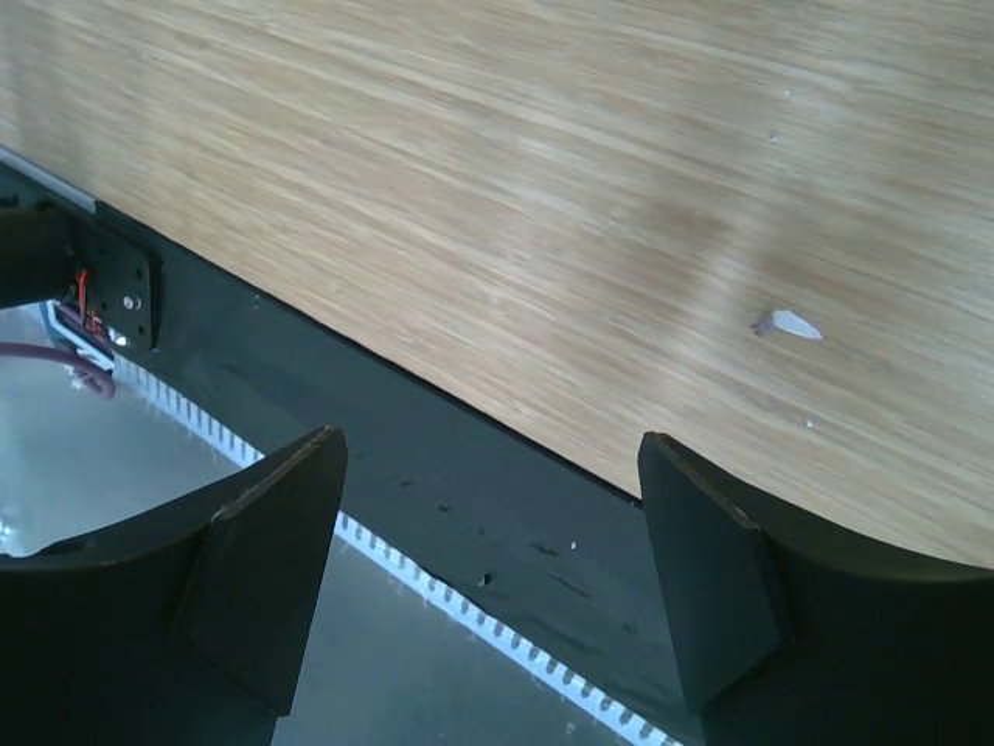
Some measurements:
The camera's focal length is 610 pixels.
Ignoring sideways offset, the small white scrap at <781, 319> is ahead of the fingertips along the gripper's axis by six centimetres.
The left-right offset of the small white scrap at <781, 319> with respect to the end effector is ten centimetres to the right.
